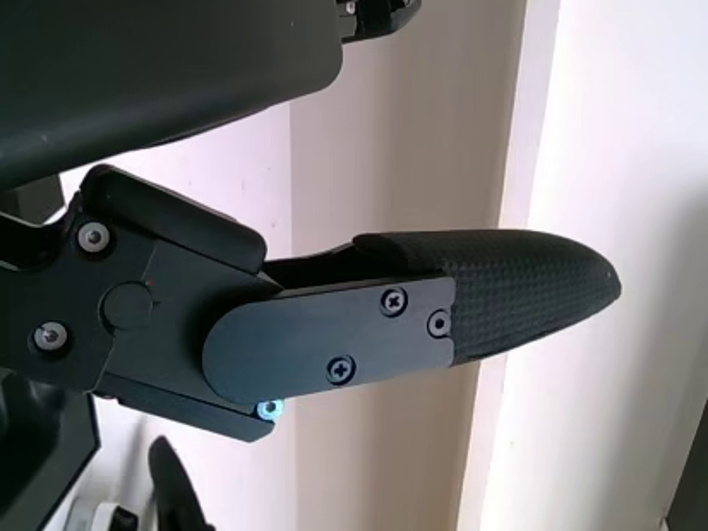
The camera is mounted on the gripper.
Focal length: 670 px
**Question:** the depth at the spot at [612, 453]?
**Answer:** 0.903m

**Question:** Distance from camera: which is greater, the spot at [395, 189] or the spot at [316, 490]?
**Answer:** the spot at [316, 490]

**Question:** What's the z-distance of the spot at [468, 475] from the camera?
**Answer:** 0.800m

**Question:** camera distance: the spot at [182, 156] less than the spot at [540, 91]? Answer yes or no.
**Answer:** yes

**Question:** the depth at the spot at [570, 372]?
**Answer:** 0.847m

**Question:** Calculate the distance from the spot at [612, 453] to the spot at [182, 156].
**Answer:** 0.744m

